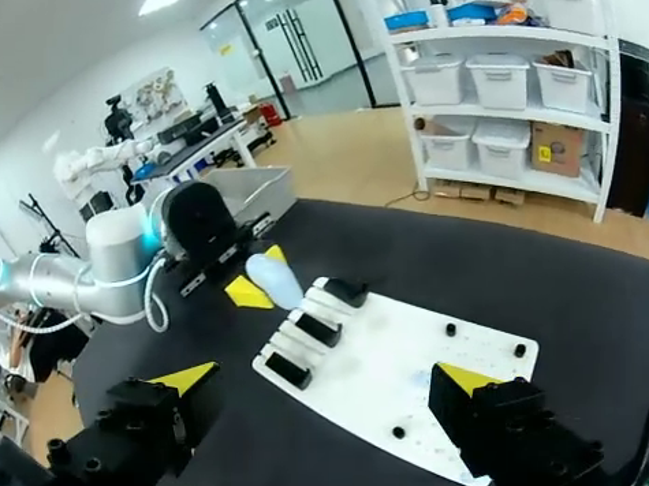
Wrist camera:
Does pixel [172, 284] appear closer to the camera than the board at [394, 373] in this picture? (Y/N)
N
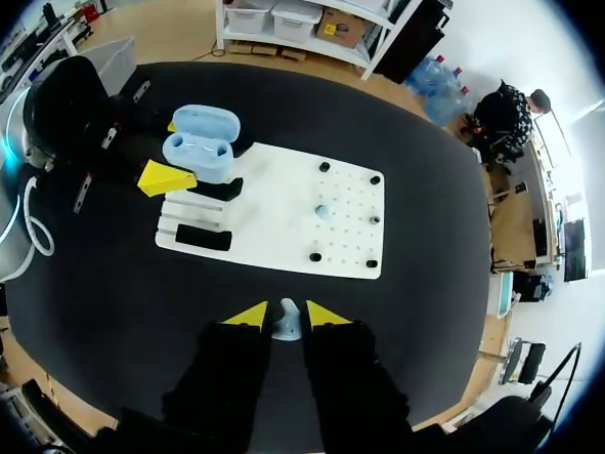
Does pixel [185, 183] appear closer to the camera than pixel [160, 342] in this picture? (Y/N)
Y
